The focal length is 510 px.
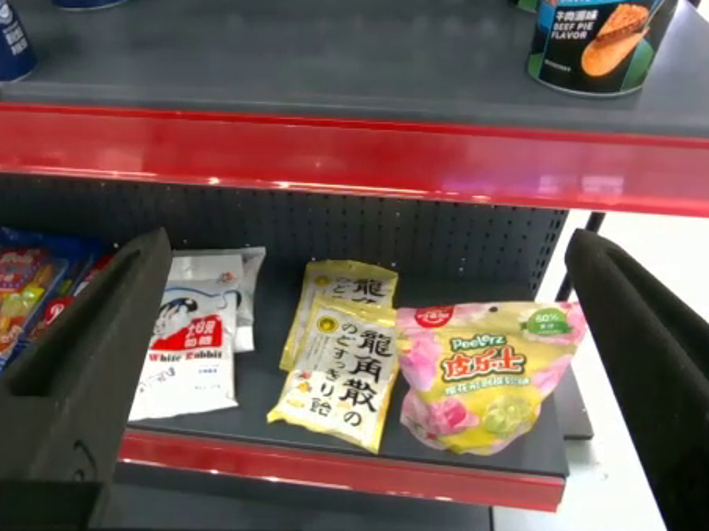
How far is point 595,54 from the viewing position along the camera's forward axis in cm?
27.3

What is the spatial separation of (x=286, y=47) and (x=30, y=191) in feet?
1.952

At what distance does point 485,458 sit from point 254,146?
1.521 feet

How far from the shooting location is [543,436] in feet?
1.991

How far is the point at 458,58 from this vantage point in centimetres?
32.4

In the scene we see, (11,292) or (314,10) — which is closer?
(314,10)

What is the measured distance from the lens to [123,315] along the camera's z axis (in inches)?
3.77

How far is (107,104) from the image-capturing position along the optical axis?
0.281m

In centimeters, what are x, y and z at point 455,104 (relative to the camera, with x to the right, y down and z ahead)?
(5.4, -8.6, 27.6)

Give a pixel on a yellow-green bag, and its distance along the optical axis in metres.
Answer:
(493, 375), 0.520 metres

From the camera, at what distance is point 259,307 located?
2.379ft

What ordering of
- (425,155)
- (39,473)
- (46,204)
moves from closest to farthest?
(39,473) → (425,155) → (46,204)

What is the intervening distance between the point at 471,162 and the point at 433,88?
2.03 inches

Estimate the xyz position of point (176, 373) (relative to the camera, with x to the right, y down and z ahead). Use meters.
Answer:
(-0.216, 0.132, 0.614)

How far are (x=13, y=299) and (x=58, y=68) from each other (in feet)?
1.632

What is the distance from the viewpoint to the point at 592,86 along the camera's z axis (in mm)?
286

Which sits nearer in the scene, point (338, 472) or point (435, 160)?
point (435, 160)

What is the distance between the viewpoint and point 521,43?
1.126ft
